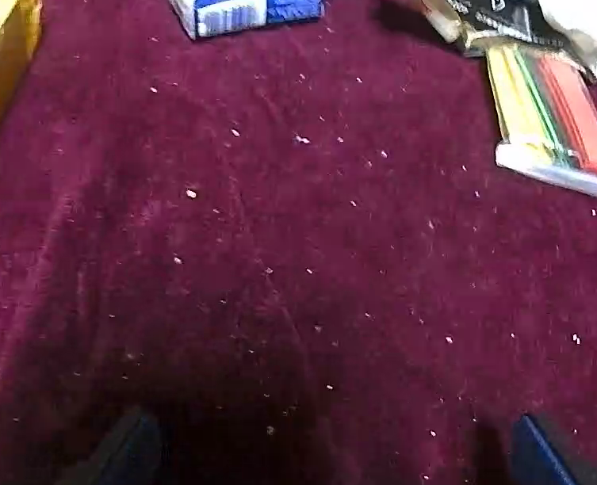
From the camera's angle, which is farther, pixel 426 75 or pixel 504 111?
pixel 426 75

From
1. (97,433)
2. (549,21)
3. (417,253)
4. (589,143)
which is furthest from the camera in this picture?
(549,21)

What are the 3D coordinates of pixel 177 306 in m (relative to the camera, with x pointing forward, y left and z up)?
(0.140, 0.036, -0.018)

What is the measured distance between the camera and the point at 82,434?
0.113 meters

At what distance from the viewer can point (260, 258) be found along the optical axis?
15.4cm

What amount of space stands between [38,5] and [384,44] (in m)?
0.195

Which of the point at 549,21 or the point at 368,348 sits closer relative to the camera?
the point at 368,348

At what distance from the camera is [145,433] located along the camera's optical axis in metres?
0.099

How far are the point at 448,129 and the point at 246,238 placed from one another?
0.354 feet

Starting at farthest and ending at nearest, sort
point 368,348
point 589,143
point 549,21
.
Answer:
point 549,21 > point 589,143 > point 368,348

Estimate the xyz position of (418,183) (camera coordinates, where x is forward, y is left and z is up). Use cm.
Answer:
(18.1, -4.5, 2.3)

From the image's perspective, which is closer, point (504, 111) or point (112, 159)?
point (112, 159)

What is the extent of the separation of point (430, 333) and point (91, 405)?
10.0cm

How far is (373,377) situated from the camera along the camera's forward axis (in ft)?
0.429

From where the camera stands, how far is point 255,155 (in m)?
0.183

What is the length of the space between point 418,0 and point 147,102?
148 mm

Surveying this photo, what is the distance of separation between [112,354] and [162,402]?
0.021 m

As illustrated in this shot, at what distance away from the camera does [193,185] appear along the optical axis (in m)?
0.171

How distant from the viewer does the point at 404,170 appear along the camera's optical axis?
18.5 cm

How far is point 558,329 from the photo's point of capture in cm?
14.5

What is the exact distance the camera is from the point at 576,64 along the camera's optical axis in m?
0.232

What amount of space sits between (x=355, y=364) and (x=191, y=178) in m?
0.089

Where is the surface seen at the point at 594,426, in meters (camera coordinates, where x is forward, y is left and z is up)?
(0.123, -0.091, -0.056)
